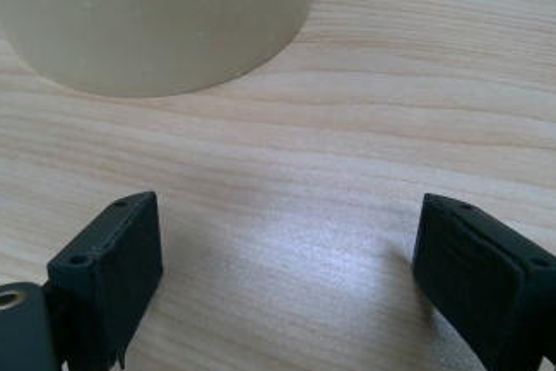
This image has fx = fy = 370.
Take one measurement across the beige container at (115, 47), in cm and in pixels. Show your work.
Real size: about 9.6 cm
Opposite edges: (16, 48), (281, 48)
Size in the image = 281 - 16 = 265 px
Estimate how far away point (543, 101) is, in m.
0.13
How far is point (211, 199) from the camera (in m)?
0.11
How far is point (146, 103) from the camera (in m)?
0.13
